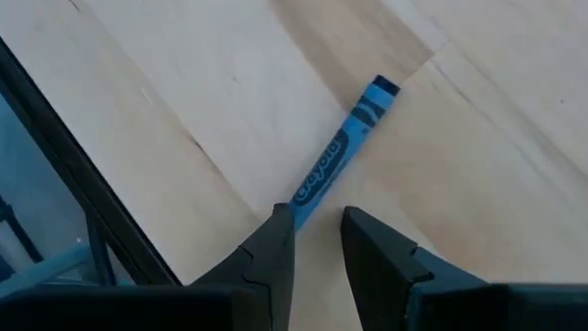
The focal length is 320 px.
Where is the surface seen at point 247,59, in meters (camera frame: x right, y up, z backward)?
(-0.016, 0.037, -0.112)

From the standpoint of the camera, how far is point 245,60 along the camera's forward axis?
0.368 ft

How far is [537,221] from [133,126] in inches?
5.74

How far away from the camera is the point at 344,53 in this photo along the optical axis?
0.331 ft

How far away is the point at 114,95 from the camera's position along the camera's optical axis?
0.134 m

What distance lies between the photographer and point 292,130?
110 millimetres

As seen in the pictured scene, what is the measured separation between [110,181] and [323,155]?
0.329 feet

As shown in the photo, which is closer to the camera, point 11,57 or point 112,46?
point 112,46

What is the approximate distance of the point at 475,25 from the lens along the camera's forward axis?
0.088 m

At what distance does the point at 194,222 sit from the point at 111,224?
0.046m

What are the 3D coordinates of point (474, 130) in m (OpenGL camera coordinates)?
(0.052, 0.010, -0.092)

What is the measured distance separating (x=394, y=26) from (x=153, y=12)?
9.0cm

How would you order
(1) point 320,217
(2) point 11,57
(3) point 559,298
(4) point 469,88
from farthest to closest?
1. (2) point 11,57
2. (1) point 320,217
3. (4) point 469,88
4. (3) point 559,298

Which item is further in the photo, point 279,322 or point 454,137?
point 454,137

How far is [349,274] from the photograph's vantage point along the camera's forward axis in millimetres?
97

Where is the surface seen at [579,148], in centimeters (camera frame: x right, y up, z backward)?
(7.5, 0.4, -8.4)

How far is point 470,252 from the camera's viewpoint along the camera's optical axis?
97mm

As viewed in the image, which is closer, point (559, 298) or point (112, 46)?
point (559, 298)

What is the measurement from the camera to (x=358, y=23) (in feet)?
0.322

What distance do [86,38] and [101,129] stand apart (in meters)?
0.039

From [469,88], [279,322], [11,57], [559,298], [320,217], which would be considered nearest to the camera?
[559,298]

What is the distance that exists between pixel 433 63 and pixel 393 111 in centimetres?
1.7

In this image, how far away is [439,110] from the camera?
0.309 ft
